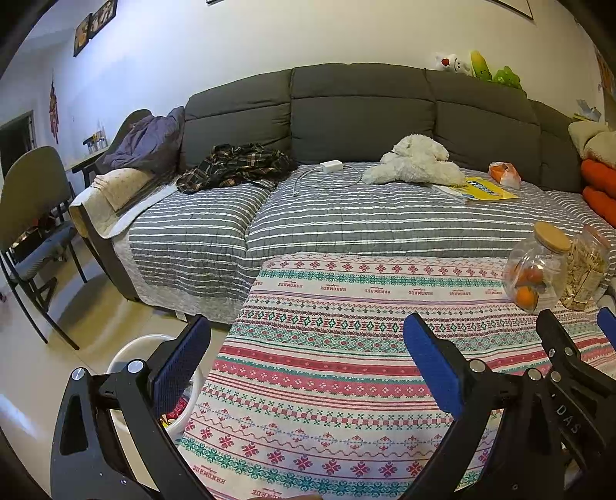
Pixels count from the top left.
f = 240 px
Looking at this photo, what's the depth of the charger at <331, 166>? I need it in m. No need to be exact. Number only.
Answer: 0.73
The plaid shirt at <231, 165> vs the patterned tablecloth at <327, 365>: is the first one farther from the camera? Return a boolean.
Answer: true
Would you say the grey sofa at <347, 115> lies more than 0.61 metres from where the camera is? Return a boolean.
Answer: true
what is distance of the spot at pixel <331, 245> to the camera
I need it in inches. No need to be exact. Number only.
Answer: 18
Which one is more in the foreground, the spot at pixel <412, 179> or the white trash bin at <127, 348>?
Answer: white trash bin at <127, 348>
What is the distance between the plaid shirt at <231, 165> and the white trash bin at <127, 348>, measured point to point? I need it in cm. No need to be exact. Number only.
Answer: 65
